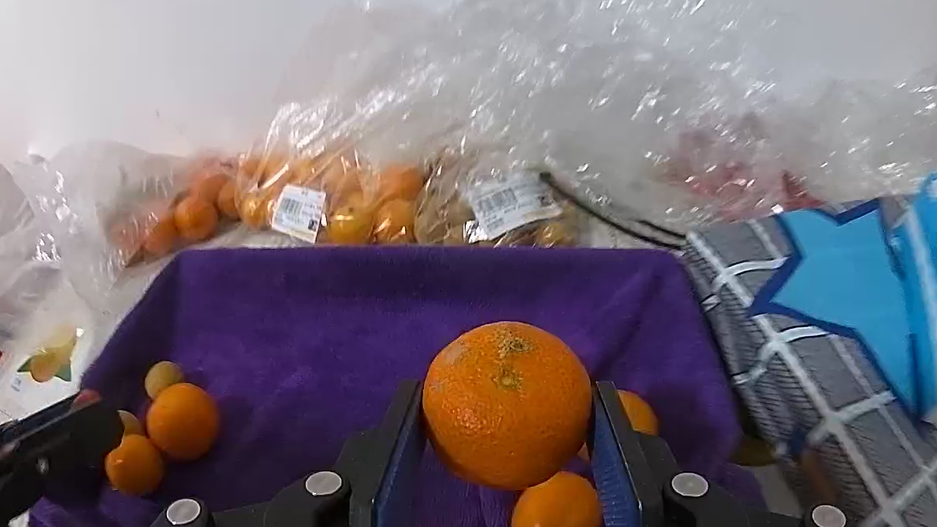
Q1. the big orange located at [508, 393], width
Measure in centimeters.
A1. 3.8 centimeters

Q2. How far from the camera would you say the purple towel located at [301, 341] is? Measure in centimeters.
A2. 25.7 centimeters

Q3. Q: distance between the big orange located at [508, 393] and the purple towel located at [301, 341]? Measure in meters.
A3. 0.197 meters

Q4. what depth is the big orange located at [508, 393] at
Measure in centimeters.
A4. 10.1 centimeters

